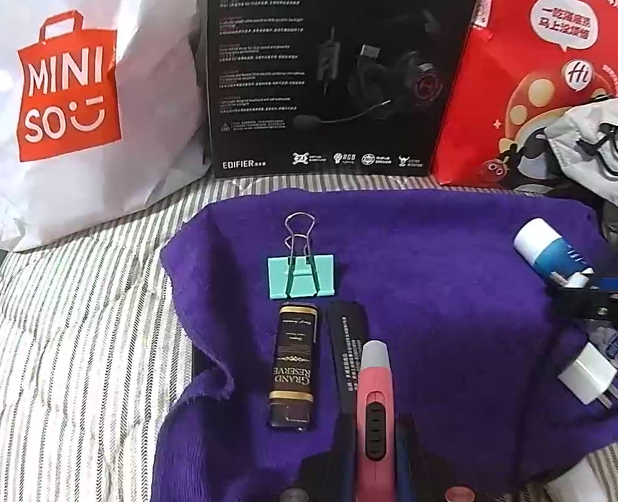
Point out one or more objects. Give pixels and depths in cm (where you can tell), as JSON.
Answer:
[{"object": "white Miniso bag", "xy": [68, 84]}, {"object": "striped bedding", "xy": [63, 394], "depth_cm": 19.1}, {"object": "black headset box", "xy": [331, 52], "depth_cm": 27.3}, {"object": "dark flat stick", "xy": [346, 357], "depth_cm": 19.6}, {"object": "mint green binder clip", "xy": [301, 276], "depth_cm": 23.6}, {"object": "white cylinder", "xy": [576, 491], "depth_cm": 12.2}]

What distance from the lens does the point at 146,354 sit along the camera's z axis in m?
0.21

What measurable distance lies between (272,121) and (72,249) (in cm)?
20.5

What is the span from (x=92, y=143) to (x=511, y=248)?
33.7 centimetres

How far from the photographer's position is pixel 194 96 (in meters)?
0.29

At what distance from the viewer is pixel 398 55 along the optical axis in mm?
276

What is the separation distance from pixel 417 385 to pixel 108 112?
26.6 cm

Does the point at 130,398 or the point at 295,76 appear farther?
the point at 295,76

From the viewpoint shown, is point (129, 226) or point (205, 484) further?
point (129, 226)

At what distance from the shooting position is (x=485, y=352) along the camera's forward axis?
0.685 feet

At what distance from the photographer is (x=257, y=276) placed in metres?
0.25

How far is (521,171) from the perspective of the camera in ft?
1.09

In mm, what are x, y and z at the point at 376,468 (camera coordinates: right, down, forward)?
(18, 62, 93)

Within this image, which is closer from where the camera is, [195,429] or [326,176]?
[195,429]

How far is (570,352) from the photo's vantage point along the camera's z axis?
0.681 ft

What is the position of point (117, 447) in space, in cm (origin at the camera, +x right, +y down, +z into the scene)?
(-11.4, 10.2, 17.0)

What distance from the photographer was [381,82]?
0.29 m

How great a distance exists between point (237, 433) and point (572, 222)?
322mm
